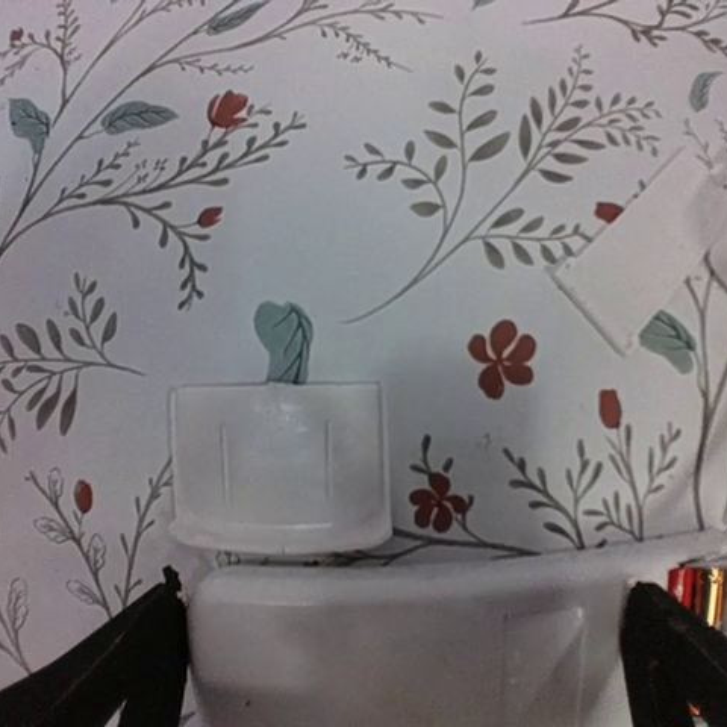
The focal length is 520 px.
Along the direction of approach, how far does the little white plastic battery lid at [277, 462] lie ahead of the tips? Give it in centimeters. Still 2.7 centimeters.
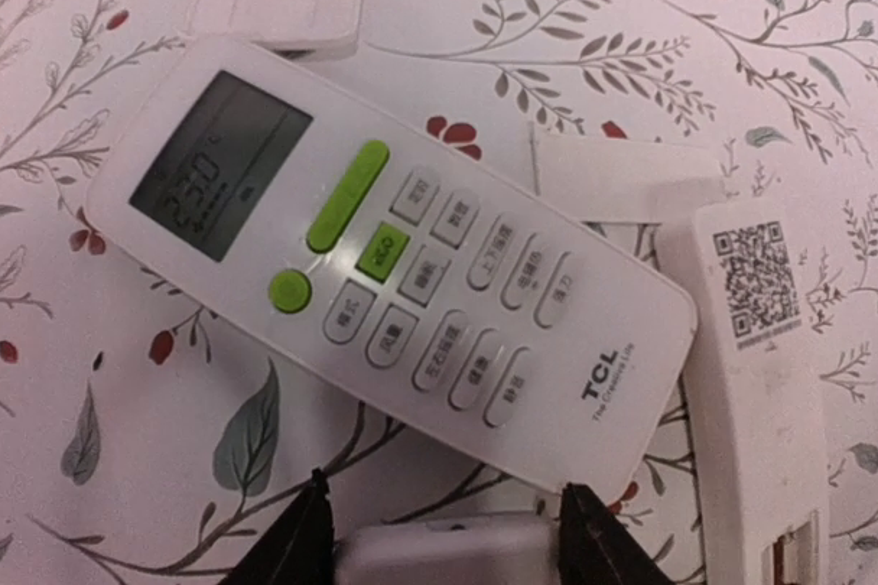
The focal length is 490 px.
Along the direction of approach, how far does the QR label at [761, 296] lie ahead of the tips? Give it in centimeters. Still 2.7 centimeters.
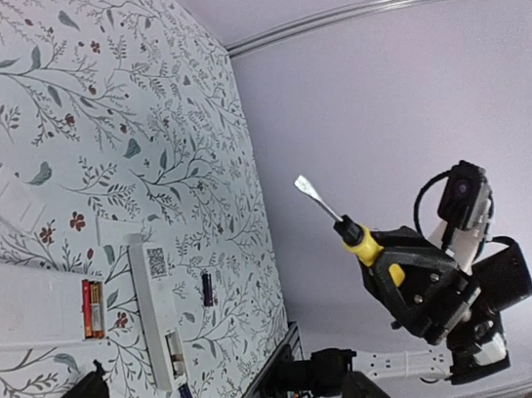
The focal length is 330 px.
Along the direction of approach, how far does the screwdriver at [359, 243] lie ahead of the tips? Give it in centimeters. Still 11.0 centimeters.
